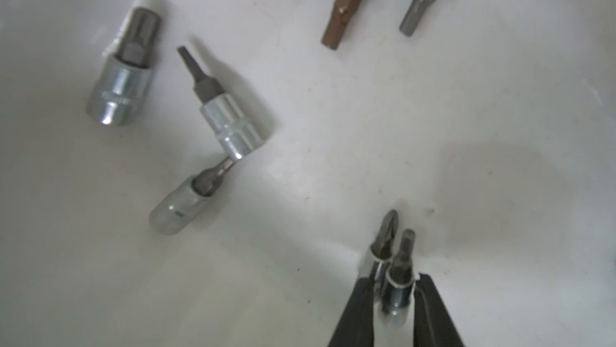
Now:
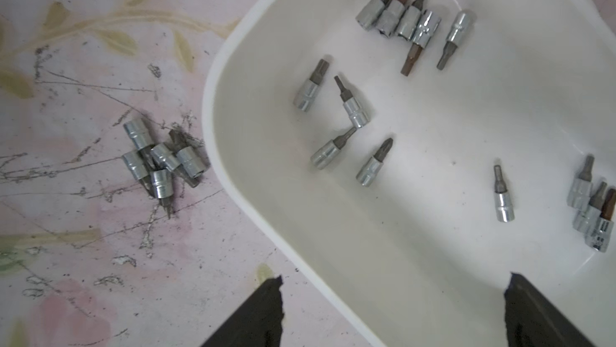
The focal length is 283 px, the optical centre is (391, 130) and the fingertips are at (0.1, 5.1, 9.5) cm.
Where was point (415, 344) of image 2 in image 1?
out of view
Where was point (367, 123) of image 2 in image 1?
[263, 143]
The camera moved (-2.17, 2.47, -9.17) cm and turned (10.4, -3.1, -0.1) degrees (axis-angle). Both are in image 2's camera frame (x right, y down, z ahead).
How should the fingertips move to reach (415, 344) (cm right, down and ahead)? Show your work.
Match in image 1: out of view, so can't triangulate
Depth by eye ≈ 14.9 cm
Right of the camera ≈ 1.3 cm
Down from the camera ≈ 10.5 cm
From the fingertips = (right, down, depth) - fingertips = (1.3, 10.5, 14.9) - (0.1, 5.1, 9.5) = (1.2, 5.4, 5.4) cm
Between the fingers? no
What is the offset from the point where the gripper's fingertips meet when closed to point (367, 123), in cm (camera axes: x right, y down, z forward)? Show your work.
Match in image 1: (263, 143)
Lens distortion: small
With the camera's turn undone = (263, 143) rotated by (-10.4, 3.1, 0.1) degrees = (278, 194)
Shift in x = 278 - 367 = -89 px
Pixels from centre = 278 - 391 = -113 px
Depth = (focal length · move right - pixels from centre · move ahead) / shift = (283 · (-2.17) - (-113) · (-9.17)) / (-89) = (-614.11 - 1036.21) / (-89) = -1650.32 / (-89) = 18.5 cm
Right of the camera = (x - centre x) · depth / focal length = (367 - 391) · 18.5 / 283 = -1.6 cm
Down from the camera = (y - centre y) · depth / focal length = (123 - 130) · 18.5 / 283 = -0.5 cm
From the fingertips = (right, down, depth) - fingertips = (-1.6, -0.5, 18.5) - (0.1, 5.1, 9.5) = (-1.7, -5.6, 9.0) cm
Between the fingers? no
